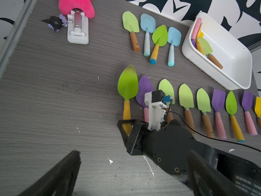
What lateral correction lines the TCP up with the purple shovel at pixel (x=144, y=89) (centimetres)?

right: 4.9 centimetres

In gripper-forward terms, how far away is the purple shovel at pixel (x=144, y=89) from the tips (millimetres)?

301 millimetres

